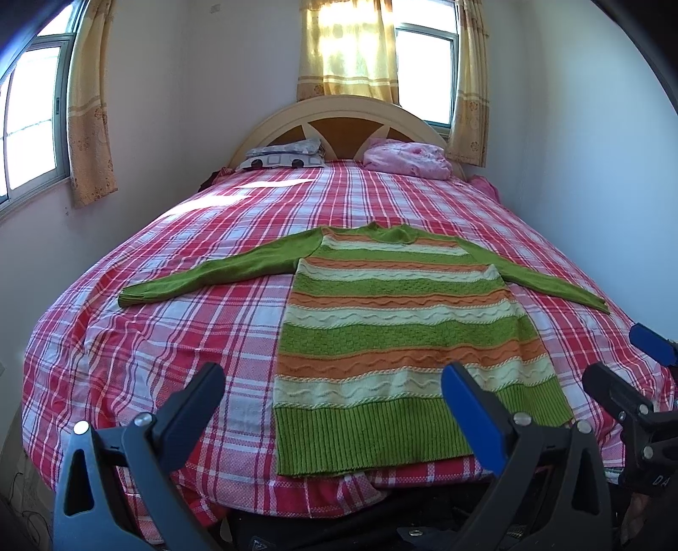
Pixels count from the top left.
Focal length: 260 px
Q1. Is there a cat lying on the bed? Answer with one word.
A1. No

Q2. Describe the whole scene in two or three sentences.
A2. A long-sleeved striped sweater is spread out flat on a bed with a plaid cover in a bright bedroom. Pillows rest near a curved headboard, and sunlight comes in through windows with patterned curtains. Dark gripper parts are visible along the bottom and right side of the view.

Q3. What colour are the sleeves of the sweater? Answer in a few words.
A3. Green

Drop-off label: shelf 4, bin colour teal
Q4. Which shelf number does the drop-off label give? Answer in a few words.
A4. Shelf 4

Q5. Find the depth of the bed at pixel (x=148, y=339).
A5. About 12.5 in.

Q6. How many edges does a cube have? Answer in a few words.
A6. 12 edges

